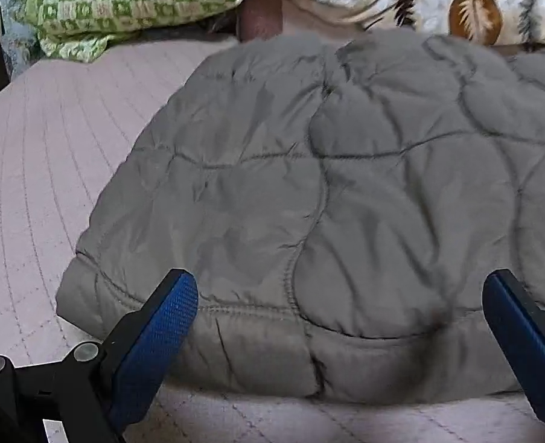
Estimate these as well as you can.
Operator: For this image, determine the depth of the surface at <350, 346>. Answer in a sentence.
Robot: In camera coordinates, the surface at <350, 346> has a depth of 5.4 inches.
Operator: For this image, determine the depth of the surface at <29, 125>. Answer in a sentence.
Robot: In camera coordinates, the surface at <29, 125> has a depth of 18.8 inches.
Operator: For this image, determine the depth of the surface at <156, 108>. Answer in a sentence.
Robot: In camera coordinates, the surface at <156, 108> has a depth of 18.6 inches.
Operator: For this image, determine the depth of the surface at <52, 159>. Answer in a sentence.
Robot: In camera coordinates, the surface at <52, 159> has a depth of 15.4 inches.
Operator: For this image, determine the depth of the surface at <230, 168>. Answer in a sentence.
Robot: In camera coordinates, the surface at <230, 168> has a depth of 8.2 inches.
